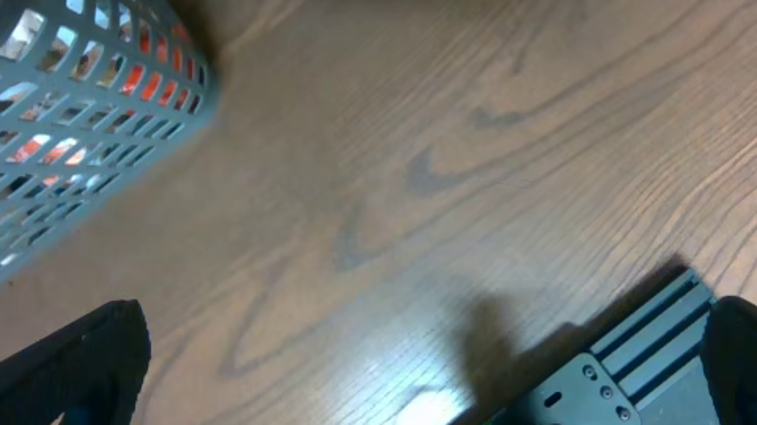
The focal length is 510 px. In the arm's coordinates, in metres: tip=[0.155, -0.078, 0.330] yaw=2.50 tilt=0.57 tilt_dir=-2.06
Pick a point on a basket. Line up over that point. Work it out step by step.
Basket: at (71, 73)
Going straight down, the gripper lands at: (468, 252)
Error right in the image: about -0.218 m
Error up in the image: about 0.105 m
Image right, in the arm's axes = (cos(yaw), sin(yaw)) = (cos(2.50), sin(2.50)) = (-0.801, 0.598)
Image up, in the arm's axes = (-sin(yaw), cos(yaw)) = (-0.598, -0.801)
Move = error right * image right + error up * image up = -0.218 * (-0.801, 0.598) + 0.105 * (-0.598, -0.801) = (0.112, -0.214) m
Goal = tip + move = (0.155, -0.078) + (0.112, -0.214) = (0.267, -0.292) m
Distance to move = sqrt(0.112^2 + (-0.214)^2) = 0.242 m
Lined up to begin with (within 0.02 m)? 0.242 >= 0.02, so no
